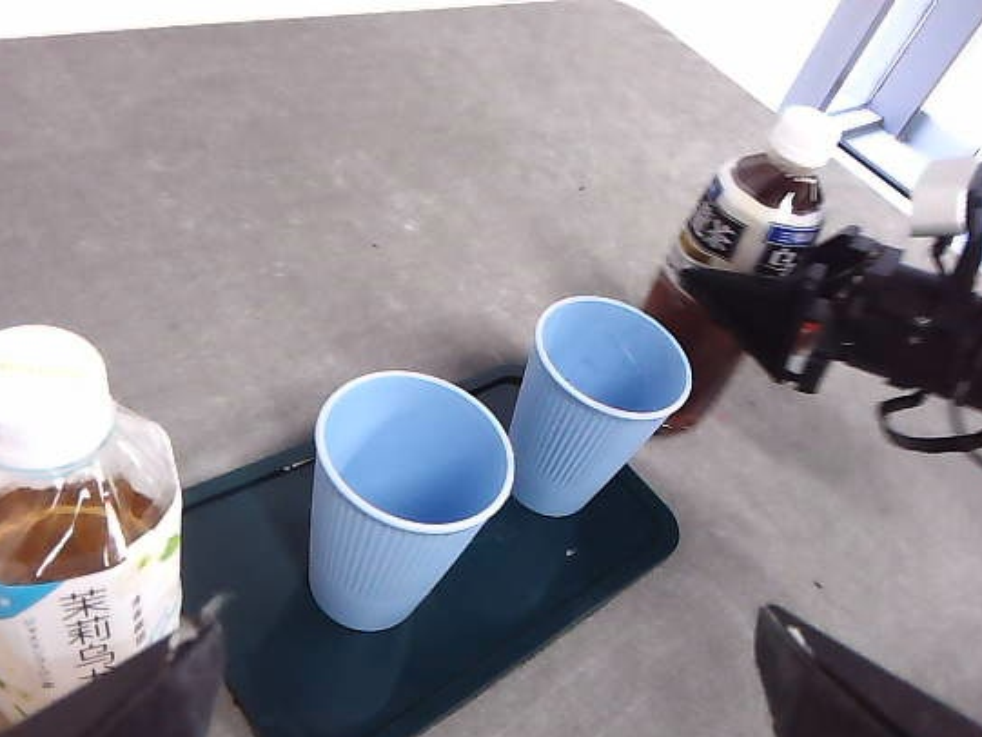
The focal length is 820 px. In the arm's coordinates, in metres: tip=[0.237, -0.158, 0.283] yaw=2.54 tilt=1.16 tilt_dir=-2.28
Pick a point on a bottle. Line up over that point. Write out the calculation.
Bottle: at (51, 500)
Where the gripper would land: below the image
Offset right in the image ≈ -0.094 m
Offset up in the image ≈ 0.066 m
Image right, in the arm's axes = (cos(yaw), sin(yaw)) = (cos(2.54), sin(2.54)) = (-0.824, 0.566)
Image up, in the arm's axes = (-sin(yaw), cos(yaw)) = (-0.566, -0.824)
Move = offset right × image right + offset up × image up = -0.094 × (-0.824, 0.566) + 0.066 × (-0.566, -0.824) = (0.040, -0.108) m
New position = tip + move = (0.237, -0.158) + (0.040, -0.108) = (0.277, -0.266) m
Length of the move = √(0.040² + (-0.108)²) = 0.115 m
Lined up to begin with (within 0.02 m)? 0.115 ≥ 0.02, so no
